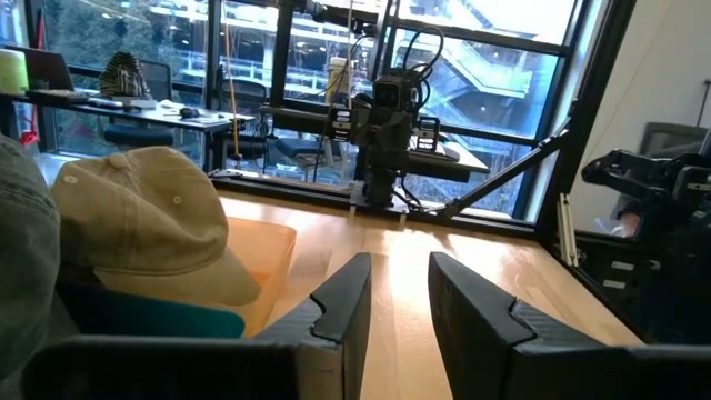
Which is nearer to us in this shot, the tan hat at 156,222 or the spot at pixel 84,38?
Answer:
The tan hat at 156,222
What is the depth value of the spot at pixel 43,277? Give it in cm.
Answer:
About 20.1 centimeters
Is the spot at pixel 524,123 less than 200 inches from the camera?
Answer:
Yes
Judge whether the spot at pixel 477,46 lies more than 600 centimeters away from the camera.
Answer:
No
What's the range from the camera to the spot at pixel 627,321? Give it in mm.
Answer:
About 500 millimeters
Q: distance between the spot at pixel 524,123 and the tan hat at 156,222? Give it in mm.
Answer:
About 3328 millimeters
